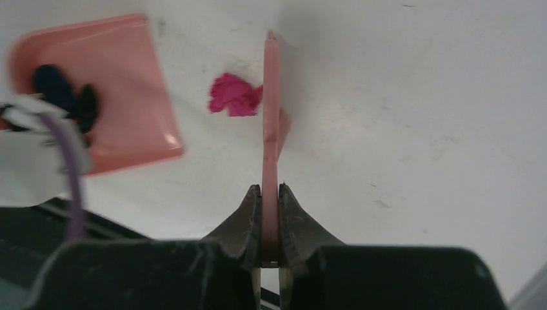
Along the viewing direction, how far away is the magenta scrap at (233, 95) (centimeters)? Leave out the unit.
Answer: 26.5
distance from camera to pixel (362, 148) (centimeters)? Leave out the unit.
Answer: 28.7
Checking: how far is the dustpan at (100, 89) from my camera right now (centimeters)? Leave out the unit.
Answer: 29.1
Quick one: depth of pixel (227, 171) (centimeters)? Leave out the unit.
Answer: 30.5
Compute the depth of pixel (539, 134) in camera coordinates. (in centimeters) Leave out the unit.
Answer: 27.1
